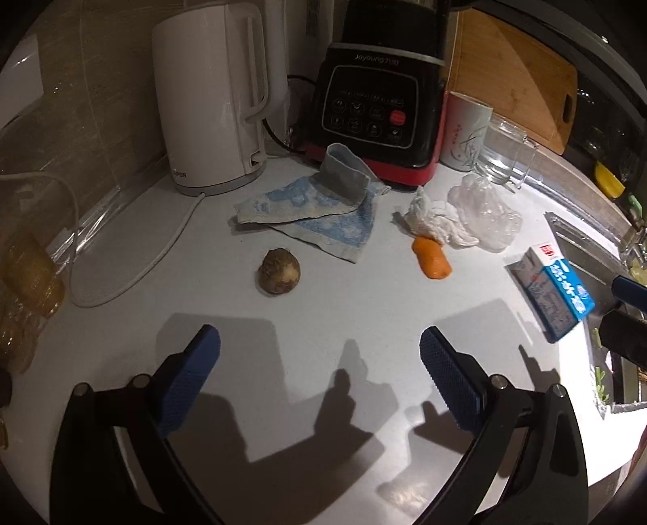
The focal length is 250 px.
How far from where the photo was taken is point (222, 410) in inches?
5.55

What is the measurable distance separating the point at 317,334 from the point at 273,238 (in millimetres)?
113

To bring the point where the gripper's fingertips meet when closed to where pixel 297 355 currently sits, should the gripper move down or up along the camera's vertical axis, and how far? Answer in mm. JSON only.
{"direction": "down", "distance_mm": 32}

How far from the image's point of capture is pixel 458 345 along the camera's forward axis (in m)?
0.176

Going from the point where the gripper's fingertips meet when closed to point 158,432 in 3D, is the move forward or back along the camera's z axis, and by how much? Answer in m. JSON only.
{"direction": "back", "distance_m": 0.085}

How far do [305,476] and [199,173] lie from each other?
333 millimetres

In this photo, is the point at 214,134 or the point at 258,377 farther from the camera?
the point at 214,134

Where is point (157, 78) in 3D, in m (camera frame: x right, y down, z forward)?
(-0.194, -0.224, 0.188)

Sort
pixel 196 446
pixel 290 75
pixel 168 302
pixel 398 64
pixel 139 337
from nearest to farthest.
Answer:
pixel 196 446 → pixel 139 337 → pixel 168 302 → pixel 398 64 → pixel 290 75

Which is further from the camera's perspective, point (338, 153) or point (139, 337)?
point (338, 153)

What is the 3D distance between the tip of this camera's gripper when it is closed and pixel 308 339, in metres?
0.056

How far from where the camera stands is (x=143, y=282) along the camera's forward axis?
0.207 meters

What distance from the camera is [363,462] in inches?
4.75

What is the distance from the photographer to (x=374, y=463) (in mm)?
120

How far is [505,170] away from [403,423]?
1.575 ft

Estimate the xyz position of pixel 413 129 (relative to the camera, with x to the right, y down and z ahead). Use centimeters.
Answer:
(11.7, -16.5, 25.9)

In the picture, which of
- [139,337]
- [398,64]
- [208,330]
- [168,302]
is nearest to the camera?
[208,330]

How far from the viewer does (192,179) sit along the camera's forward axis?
0.286 meters

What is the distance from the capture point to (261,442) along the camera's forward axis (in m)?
0.128

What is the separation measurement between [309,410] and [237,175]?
28.1cm

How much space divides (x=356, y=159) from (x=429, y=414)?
0.291m

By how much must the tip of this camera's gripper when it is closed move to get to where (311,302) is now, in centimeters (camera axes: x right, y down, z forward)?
(-0.6, -0.3, 7.3)

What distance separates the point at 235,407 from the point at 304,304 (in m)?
0.099

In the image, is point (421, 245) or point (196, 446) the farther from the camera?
point (421, 245)

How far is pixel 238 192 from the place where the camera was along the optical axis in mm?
308

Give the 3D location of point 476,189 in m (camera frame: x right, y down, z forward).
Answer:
(0.214, -0.100, 0.278)

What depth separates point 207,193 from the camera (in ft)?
0.984
